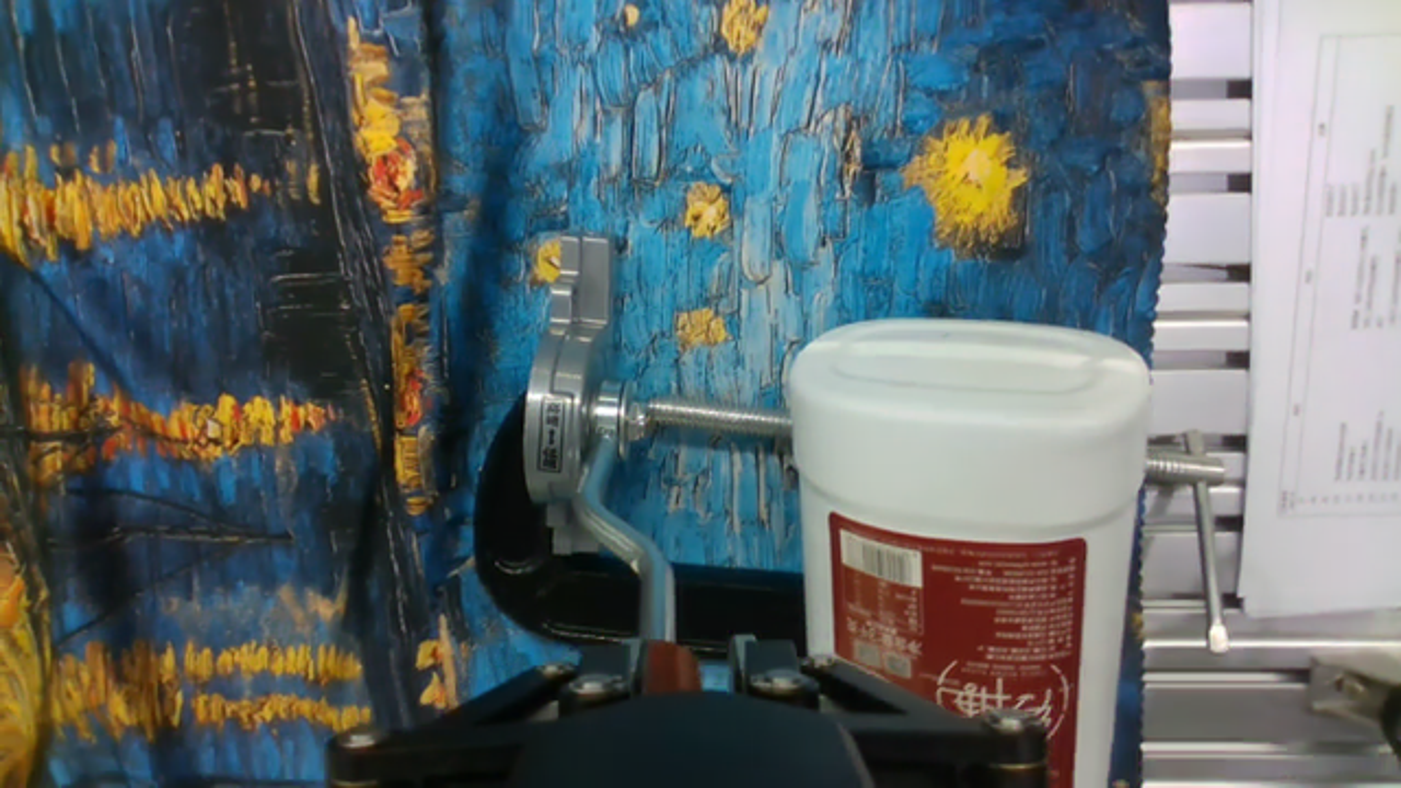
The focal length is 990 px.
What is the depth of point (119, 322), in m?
0.474
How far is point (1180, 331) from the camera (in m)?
0.449
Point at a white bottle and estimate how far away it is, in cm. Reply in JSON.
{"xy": [970, 423], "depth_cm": 33.2}
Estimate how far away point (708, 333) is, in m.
0.462
